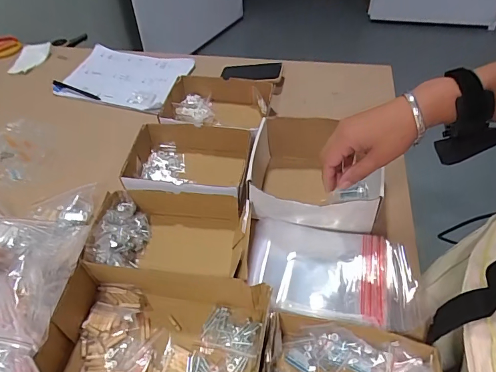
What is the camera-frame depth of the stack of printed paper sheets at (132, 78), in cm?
94.1
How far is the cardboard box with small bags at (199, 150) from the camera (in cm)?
74.3
